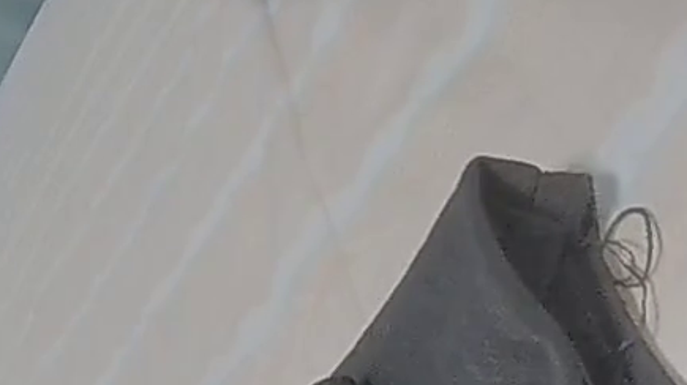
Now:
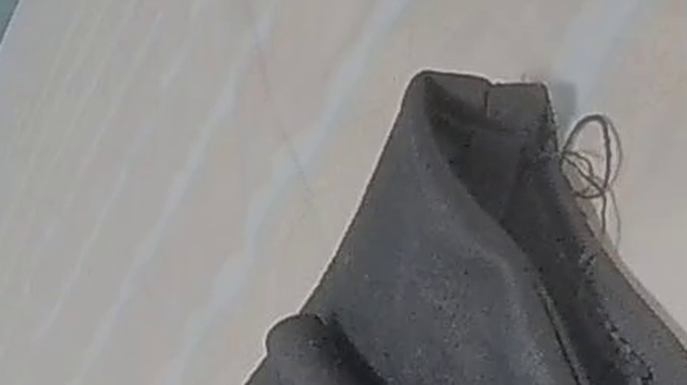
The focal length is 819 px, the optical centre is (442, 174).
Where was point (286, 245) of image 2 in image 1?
[316, 304]
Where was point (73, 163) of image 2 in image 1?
[87, 196]
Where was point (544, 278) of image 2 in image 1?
[585, 362]
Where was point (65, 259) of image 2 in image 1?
[74, 292]
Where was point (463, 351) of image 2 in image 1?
out of view
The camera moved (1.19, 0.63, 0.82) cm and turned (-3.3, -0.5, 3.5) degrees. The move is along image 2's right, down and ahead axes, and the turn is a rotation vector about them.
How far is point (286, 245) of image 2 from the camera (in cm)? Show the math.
Same point in image 1: (316, 304)
Lens distortion: small
With the camera's turn undone = (316, 304) rotated by (3.3, 0.5, -3.5) degrees = (331, 263)
Disparity in x = 331 - 286 = 45 px
Pixels from centre = 331 - 442 = -111 px
Depth = (focal length · move right - pixels from centre · move ahead) / disparity = (819 · 1.19 - (-111) · 0.82) / 45 = (974.61 - (-91.02)) / 45 = 1065.63 / 45 = 23.7 cm
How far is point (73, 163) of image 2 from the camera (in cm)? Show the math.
Same point in image 1: (87, 196)
Lens distortion: too large to triangulate
Depth ≈ 51.5 cm
